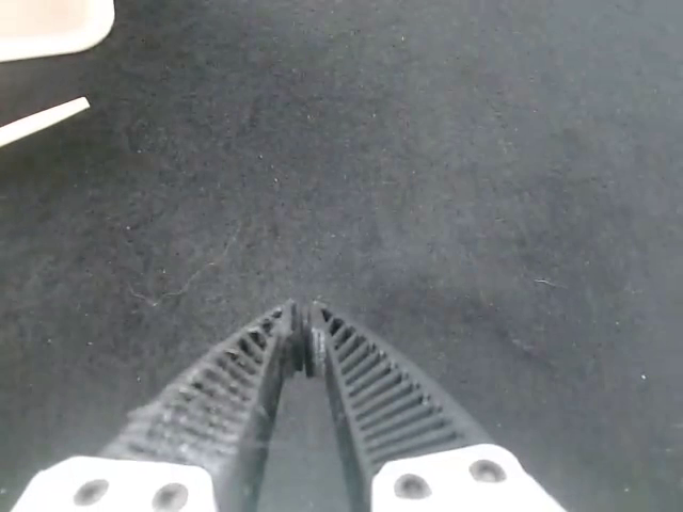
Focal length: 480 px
Question: Straight-line distance, the point at column 234, row 136 to the point at column 22, row 358 in cm? Just the number.
Answer: 10.9

Question: Between the point at column 462, row 74 and the point at column 22, row 358, which is nearer the lens?
Answer: point at column 22, row 358

Question: I need the actual distance from the point at column 460, row 492 to the point at column 545, row 413, not the on-screen one. Measure in cm. Just the number.
Answer: 11.2

Question: How far are the point at column 270, row 378 and the point at column 462, row 74 from each other in cm? Just the number.
Answer: 16.6

Question: Measured from the camera, is the point at column 545, row 413 farther than the point at column 234, row 136?
Answer: no

Question: Can you tell me whether the point at column 270, row 378 or the point at column 651, row 117 is closer to the camera?
Answer: point at column 270, row 378

Question: Please report the distance between the lens and the point at column 460, row 492. Measure in cm. Just the number.
Answer: 7.3

